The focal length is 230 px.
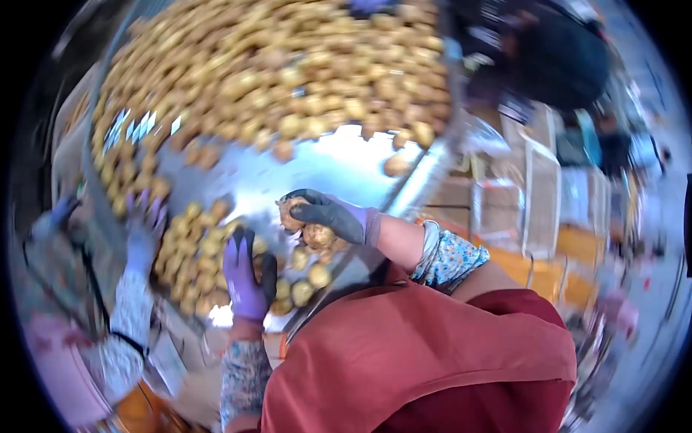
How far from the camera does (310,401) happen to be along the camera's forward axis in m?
0.17

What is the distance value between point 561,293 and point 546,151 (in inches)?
27.71

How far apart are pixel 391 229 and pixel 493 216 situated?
87.9 centimetres

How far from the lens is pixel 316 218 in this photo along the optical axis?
30.5 cm

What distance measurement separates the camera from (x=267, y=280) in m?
0.35

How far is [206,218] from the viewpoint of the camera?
394 millimetres

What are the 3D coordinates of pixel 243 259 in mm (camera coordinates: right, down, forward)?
(-163, 66, 328)

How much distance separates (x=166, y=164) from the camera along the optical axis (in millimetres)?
359

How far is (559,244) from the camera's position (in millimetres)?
1248

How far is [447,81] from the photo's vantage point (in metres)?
0.41

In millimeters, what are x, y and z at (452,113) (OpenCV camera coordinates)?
(229, -225, 418)

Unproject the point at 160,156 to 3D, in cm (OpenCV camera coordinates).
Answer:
(-40.3, -13.4, 35.9)

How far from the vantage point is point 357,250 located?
1.422 feet

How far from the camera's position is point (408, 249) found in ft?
1.02

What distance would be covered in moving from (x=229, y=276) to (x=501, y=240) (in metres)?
1.06
